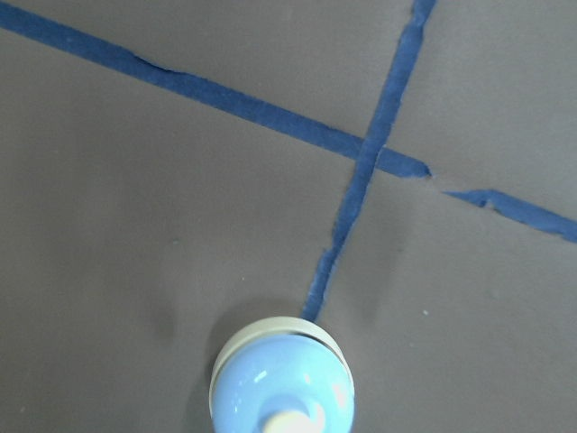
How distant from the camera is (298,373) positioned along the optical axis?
16.2 centimetres

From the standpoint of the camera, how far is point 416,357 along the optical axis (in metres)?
0.199

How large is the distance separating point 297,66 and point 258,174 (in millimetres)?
50

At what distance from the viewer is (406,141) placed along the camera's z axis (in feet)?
0.621

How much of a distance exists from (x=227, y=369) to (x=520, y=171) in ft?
0.520

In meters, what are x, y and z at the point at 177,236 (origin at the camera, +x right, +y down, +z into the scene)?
(-0.049, 0.008, 0.184)

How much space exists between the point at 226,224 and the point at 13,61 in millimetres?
110

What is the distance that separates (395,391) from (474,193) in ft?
0.330

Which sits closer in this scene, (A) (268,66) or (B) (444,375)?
(A) (268,66)

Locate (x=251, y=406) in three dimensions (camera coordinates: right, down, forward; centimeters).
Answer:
(-1.4, 7.1, 15.8)

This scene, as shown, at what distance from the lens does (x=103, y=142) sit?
178 millimetres

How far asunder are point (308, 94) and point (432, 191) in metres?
0.071

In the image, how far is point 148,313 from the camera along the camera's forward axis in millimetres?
186

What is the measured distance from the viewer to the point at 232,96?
0.181 meters

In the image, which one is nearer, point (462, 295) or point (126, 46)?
point (126, 46)

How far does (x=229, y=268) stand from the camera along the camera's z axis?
188 millimetres

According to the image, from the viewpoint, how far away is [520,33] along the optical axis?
18.9 cm

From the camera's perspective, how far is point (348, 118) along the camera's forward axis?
186 mm

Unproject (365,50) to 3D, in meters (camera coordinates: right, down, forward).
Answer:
(0.034, -0.074, 0.184)

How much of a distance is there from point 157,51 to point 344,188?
0.099 metres
